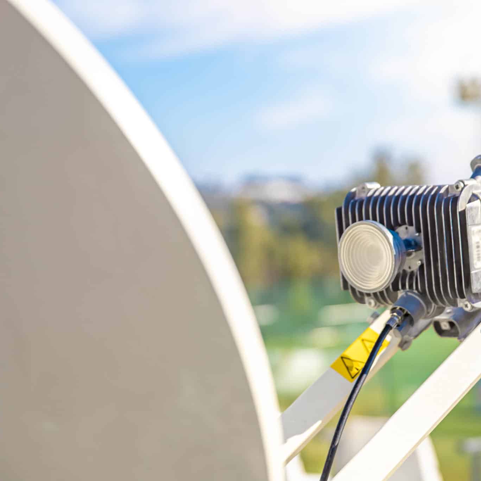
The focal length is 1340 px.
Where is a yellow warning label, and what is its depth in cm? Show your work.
Pixel: (357, 355)
Opposite edges: (340, 374), (377, 333)
Span in pixels = sqrt((377 - 340)^2 + (374 - 333)^2) = 55 px
Actual span: about 6.8 cm
Depth = focal length * actual span / span in pixels = 1340 * 6.8 / 55 = 165.7 cm
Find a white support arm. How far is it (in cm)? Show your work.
Pixel: (326, 395)
Opposite edges: (283, 458), (389, 311)
Span in pixels = sqrt((389 - 283)^2 + (458 - 311)^2) = 181 px
Actual span: about 22.4 cm
Depth = focal length * actual span / span in pixels = 1340 * 22.4 / 181 = 165.8 cm
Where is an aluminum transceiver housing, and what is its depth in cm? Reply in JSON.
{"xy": [418, 244], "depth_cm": 164.4}
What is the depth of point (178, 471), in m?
1.322
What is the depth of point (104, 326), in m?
1.315
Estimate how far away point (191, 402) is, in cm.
130.7
